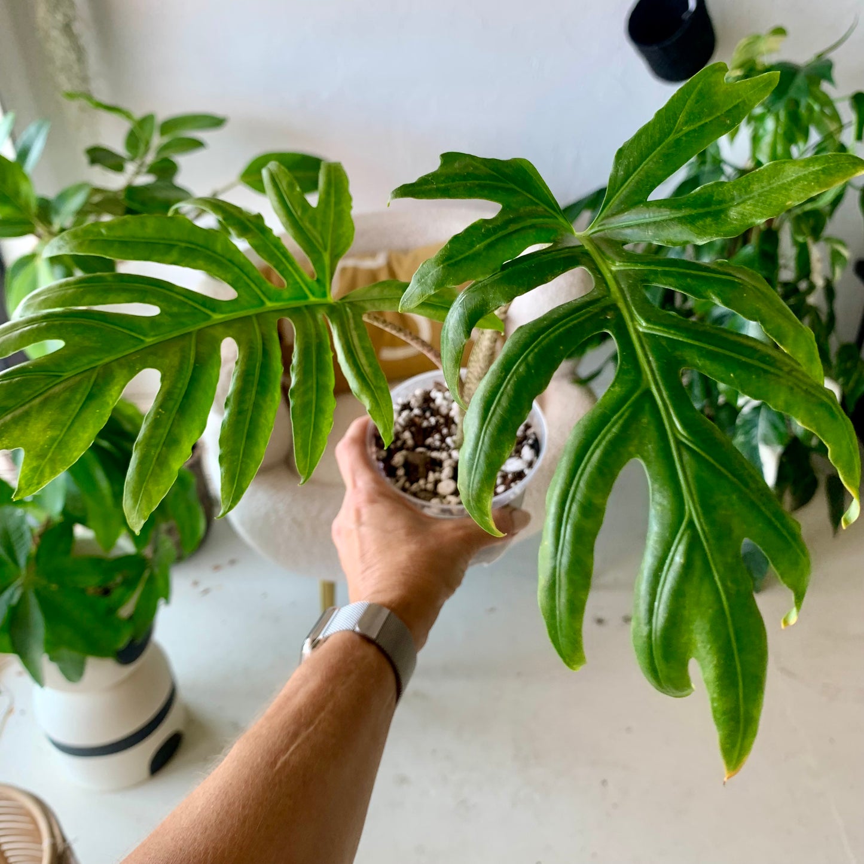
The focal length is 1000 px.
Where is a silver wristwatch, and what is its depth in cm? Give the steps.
Pixel: (371, 631)
Edge pixels: (320, 617), (417, 655)
Span in pixels = √((417 − 320)² + (655 − 617)²) = 104 px
Real span ≈ 6.3 cm
Distance from the camera = focal length × real span ÷ span in pixels = 1000 × 6.3 ÷ 104 = 60.6 cm
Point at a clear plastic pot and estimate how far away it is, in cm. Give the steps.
Pixel: (458, 508)
Edge pixels: (390, 388), (508, 545)
Span in pixels = √((508 − 390)² + (545 − 388)²) = 196 px
Real span ≈ 14.0 cm
Distance from the camera = focal length × real span ÷ span in pixels = 1000 × 14.0 ÷ 196 = 71.4 cm
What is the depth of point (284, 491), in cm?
86.1
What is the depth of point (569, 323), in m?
0.481
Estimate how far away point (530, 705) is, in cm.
92.6
